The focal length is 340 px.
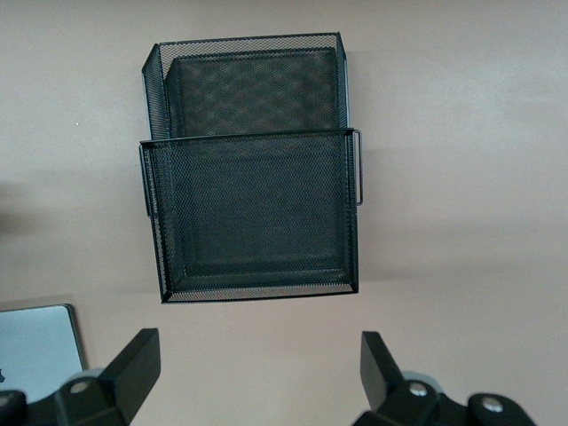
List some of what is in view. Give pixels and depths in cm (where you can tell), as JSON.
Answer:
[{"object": "closed silver laptop", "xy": [36, 341], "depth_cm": 58.7}, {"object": "black two-tier wire mesh basket", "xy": [253, 213]}]

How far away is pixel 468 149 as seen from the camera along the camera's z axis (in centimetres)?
54.1

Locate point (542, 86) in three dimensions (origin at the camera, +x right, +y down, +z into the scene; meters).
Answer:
(0.395, -0.197, 0.525)

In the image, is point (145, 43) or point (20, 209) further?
point (20, 209)

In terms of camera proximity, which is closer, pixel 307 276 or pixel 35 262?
pixel 307 276

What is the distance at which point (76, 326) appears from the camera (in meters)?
0.591

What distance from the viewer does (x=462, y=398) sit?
61.0 cm

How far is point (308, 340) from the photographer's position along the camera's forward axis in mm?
594

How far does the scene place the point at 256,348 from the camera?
0.597 m

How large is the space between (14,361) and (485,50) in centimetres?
93.0

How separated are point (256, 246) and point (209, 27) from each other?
343mm

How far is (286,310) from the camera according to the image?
1.920ft

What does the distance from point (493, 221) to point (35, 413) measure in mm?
619

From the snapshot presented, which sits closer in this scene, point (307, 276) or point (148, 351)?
point (148, 351)

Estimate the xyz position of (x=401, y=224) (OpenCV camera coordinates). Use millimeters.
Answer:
(188, 16, 560)

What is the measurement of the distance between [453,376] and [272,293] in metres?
0.401

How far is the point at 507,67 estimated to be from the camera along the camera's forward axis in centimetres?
52.1

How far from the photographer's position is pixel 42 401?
0.107 metres
